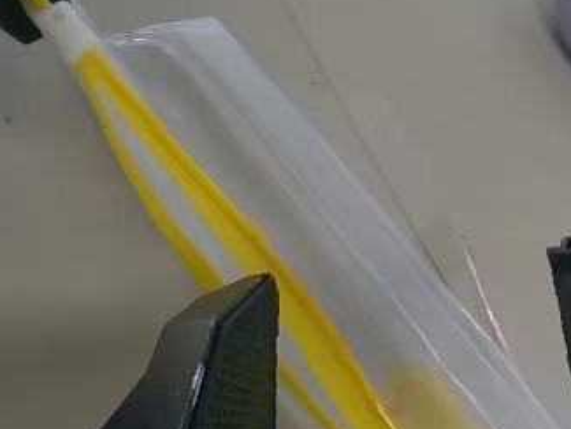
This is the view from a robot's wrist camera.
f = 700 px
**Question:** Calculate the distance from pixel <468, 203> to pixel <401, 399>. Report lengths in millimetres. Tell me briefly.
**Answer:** The straight-line distance between pixel <468, 203> and pixel <401, 399> is 104 millimeters.

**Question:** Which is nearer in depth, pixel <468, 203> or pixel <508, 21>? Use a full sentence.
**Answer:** Weighing pixel <468, 203> against pixel <508, 21> for camera distance, the nearer is pixel <468, 203>.

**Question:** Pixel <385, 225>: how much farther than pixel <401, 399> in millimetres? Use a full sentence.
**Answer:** Along the depth axis, pixel <385, 225> lies beyond pixel <401, 399> by 41 millimeters.

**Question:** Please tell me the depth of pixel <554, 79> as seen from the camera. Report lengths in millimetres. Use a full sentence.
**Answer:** From where the picture was taken, pixel <554, 79> is about 393 millimeters away.

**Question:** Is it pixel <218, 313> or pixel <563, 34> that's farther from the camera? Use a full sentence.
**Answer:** Seen from the camera, of pixel <218, 313> and pixel <563, 34> the further one is pixel <563, 34>.

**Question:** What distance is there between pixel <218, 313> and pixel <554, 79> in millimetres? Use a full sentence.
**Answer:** A string stretched from pixel <218, 313> to pixel <554, 79> would measure 363 millimeters.

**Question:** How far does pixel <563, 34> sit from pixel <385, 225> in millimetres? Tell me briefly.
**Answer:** The estimated distance from pixel <563, 34> to pixel <385, 225> is 288 millimeters.

